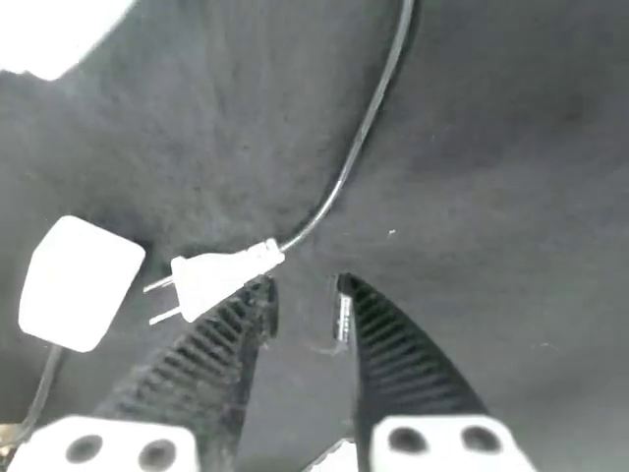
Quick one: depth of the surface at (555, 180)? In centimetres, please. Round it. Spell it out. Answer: Fifteen centimetres
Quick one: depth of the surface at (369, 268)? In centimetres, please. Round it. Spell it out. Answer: Seventeen centimetres
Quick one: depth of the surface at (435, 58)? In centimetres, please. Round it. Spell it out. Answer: Thirteen centimetres
